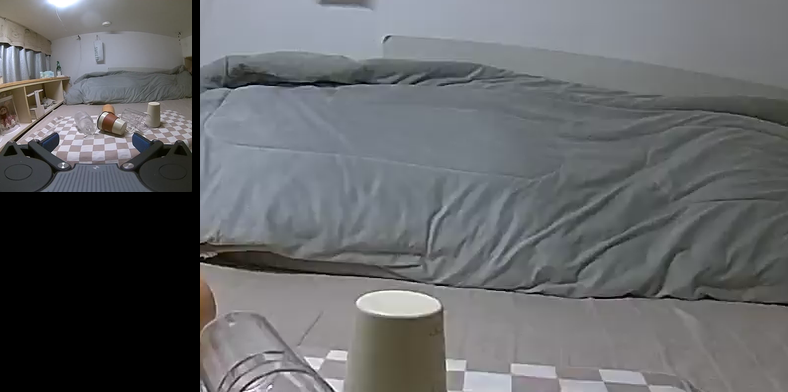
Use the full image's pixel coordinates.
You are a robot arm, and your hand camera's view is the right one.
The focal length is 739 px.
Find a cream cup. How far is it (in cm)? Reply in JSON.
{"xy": [397, 386], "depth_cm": 45.1}
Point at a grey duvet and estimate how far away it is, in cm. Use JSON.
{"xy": [541, 193], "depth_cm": 123.6}
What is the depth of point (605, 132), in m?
1.364
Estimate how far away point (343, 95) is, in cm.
136.0
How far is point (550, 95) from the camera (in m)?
1.438
